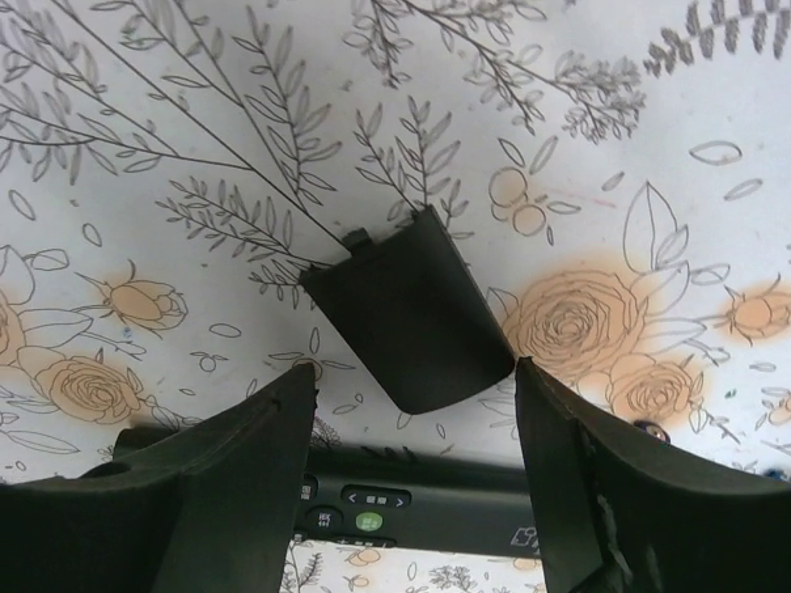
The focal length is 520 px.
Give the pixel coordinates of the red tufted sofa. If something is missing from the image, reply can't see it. can't see it
Is a small black battery cover in the frame? Yep
